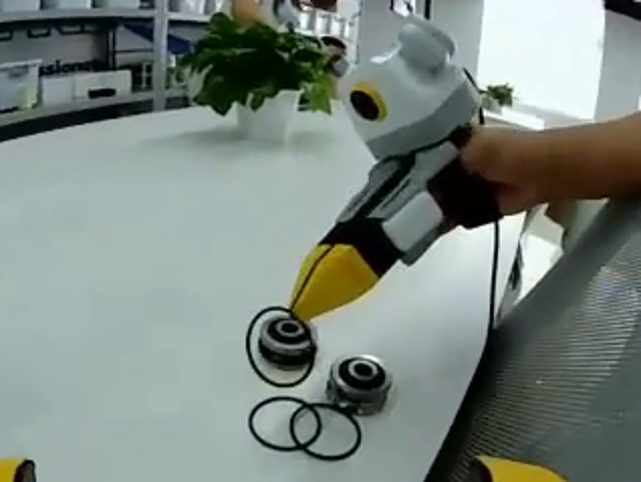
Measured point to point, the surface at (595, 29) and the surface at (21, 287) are six hundred thirty-two centimetres apart.
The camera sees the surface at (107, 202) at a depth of fifty-four centimetres.
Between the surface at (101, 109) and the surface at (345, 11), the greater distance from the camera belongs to the surface at (345, 11).
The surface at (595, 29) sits four hundred twenty-nine centimetres from the camera.
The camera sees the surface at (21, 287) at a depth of thirty-two centimetres.
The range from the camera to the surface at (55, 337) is twenty-seven centimetres.
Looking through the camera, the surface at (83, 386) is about twenty-four centimetres away.
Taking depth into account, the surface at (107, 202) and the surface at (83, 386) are thirty-six centimetres apart.
